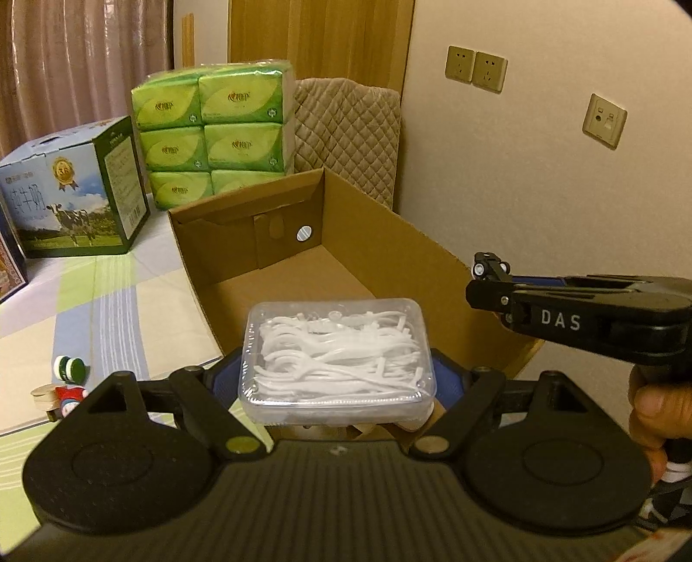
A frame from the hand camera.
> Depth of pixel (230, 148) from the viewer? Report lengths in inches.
18.5 in
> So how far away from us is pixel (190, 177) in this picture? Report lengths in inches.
19.8 in
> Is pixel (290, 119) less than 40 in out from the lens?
yes
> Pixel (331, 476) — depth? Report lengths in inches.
2.0 in
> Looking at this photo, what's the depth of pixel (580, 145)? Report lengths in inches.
19.3 in
